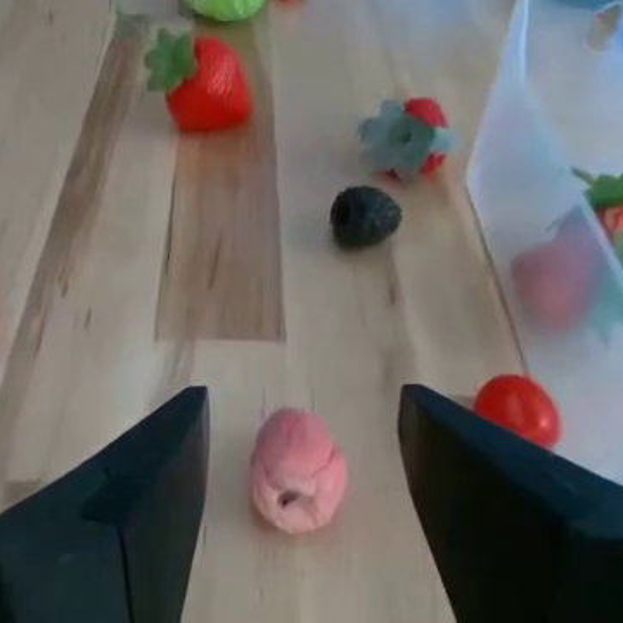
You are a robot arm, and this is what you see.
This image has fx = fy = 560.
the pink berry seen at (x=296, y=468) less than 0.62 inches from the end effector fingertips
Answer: No
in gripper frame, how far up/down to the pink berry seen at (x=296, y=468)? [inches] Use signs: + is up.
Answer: -1.1
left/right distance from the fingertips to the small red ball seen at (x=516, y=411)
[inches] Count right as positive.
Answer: +2.5
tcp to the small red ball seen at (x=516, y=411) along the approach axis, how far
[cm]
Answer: 4.2
